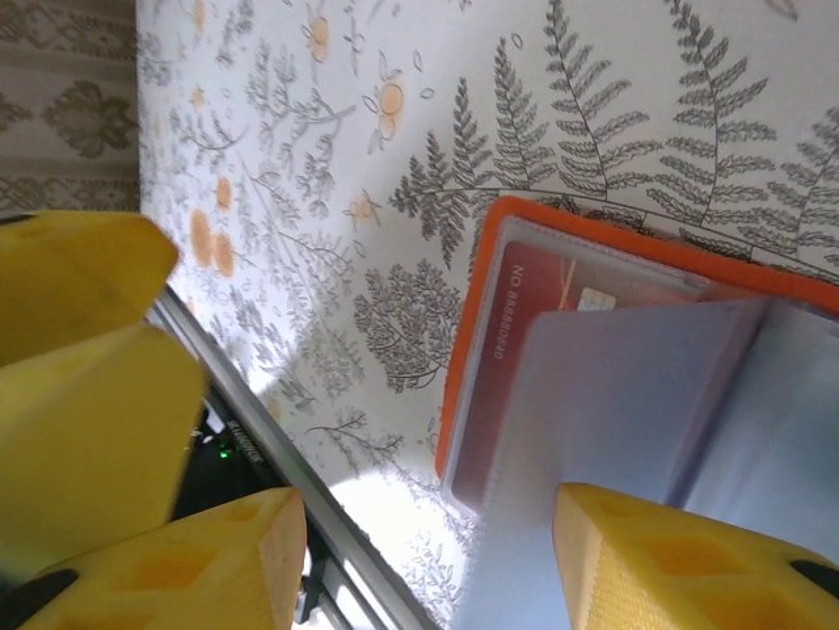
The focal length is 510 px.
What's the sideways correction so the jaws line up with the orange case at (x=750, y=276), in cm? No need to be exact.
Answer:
Right 7 cm
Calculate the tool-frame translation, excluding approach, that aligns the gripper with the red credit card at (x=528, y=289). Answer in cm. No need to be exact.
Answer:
Right 3 cm / up 2 cm
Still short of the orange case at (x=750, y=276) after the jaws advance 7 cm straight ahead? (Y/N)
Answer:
N
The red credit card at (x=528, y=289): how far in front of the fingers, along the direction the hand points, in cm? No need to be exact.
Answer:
5 cm
